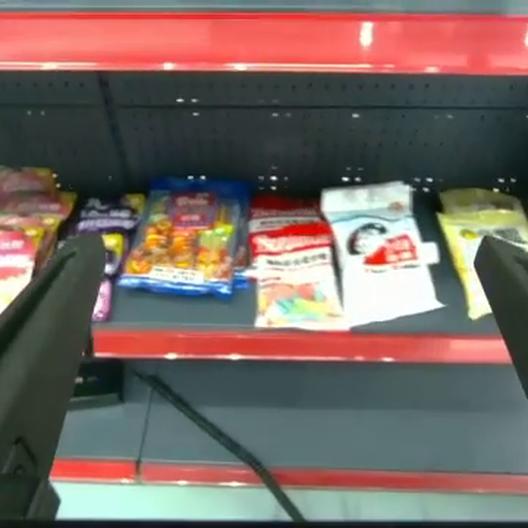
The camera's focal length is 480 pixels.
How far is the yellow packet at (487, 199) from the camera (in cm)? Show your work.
Real size ≈ 13.1 cm
Opposite edges: (440, 201), (518, 199)
Apparent size = √((518 - 440)² + (201 - 199)²) = 78 px
Depth = focal length × real size / apparent size = 480 × 13.1 / 78 = 80.6 cm
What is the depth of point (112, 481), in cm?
91.9
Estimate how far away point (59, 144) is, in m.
0.77
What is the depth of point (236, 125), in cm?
73.3
